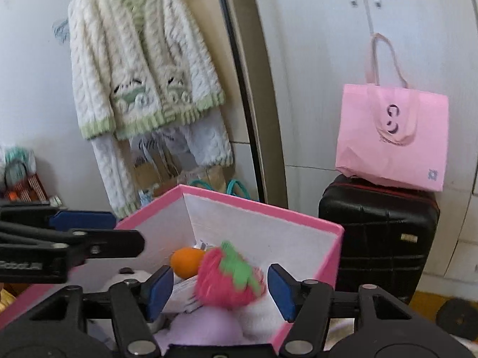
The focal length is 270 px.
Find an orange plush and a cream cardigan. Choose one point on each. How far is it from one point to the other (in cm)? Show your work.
Orange plush: at (186, 261), depth ≈ 31.7 cm
Cream cardigan: at (140, 76), depth ≈ 78.8 cm
Difference across the image ≈ 56.2 cm
Depth difference = 78.8 − 31.7 = 47.1 cm
Distance = √(difference across the image² + depth difference²) = √(56.2² + 47.1²) = 73.3 cm
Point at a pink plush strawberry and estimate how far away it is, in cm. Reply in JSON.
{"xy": [228, 285], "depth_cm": 22.3}
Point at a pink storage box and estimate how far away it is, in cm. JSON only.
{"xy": [287, 213], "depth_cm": 23.8}
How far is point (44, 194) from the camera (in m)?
1.111
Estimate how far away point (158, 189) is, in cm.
119.2
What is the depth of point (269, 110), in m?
1.082
